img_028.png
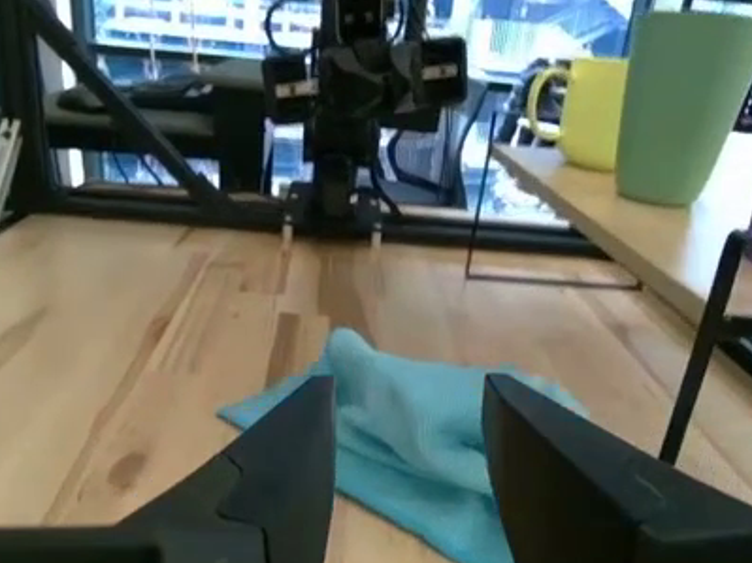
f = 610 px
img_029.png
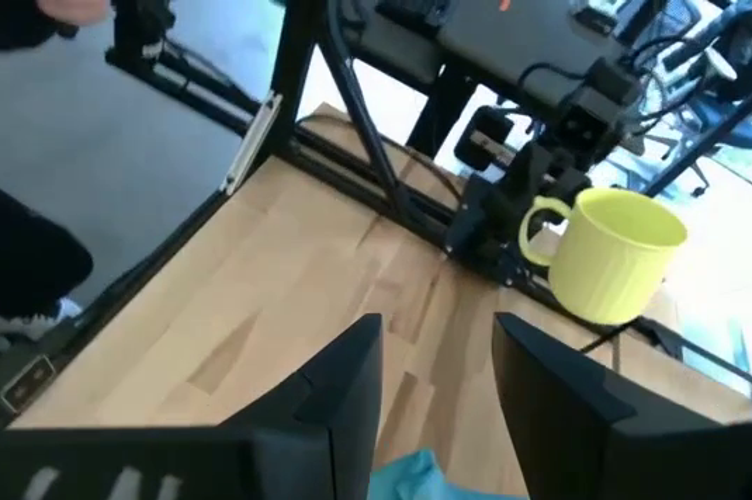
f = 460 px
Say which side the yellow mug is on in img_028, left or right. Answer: right
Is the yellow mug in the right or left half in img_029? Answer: right
